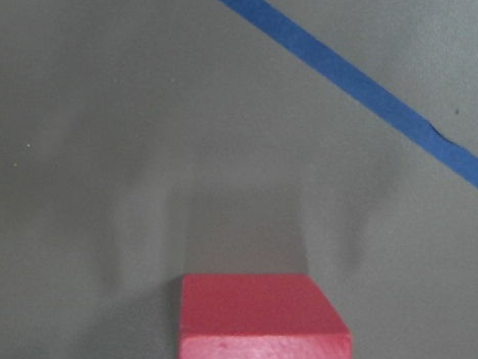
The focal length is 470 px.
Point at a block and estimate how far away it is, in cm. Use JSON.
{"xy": [240, 318], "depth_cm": 14.4}
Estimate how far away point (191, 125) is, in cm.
18.1
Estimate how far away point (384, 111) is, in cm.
18.6
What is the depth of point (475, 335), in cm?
19.1
